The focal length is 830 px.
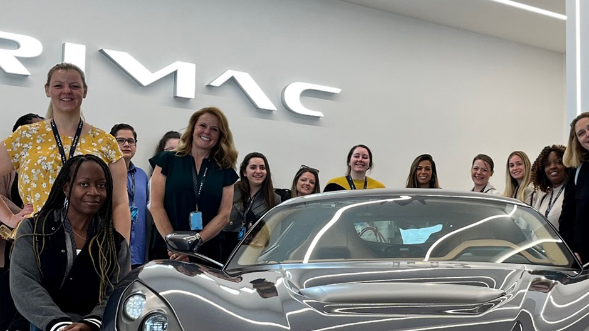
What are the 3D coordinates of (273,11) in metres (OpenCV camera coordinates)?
(-0.17, -1.36, 7.53)

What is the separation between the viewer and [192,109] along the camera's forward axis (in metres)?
6.98

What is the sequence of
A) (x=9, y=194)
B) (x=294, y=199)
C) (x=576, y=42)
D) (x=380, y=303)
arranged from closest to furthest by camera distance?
1. (x=380, y=303)
2. (x=294, y=199)
3. (x=9, y=194)
4. (x=576, y=42)

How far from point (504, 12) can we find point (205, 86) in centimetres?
311

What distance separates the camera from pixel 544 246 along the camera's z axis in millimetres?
3029

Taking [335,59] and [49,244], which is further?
[335,59]

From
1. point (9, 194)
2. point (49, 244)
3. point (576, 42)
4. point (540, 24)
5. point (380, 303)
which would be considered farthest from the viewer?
point (540, 24)

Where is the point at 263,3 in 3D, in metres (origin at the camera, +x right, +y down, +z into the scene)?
(-0.25, -1.41, 7.48)

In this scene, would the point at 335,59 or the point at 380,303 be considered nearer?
the point at 380,303

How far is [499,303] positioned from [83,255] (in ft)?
4.94

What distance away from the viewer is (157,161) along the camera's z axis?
4.99m

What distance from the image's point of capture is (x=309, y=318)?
2.19 metres

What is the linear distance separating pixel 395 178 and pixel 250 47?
1961mm

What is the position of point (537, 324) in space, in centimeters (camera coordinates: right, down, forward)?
(64, 42, 211)

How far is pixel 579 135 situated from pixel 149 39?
3.80 meters

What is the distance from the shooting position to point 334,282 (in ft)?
8.16

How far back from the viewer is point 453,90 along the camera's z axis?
864 centimetres

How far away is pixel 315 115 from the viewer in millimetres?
7622

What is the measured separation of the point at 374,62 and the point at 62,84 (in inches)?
186

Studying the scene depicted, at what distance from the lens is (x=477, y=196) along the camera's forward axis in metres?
3.34

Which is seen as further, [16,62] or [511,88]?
[511,88]

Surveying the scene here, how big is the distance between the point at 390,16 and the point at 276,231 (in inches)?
213

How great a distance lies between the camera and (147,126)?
678cm
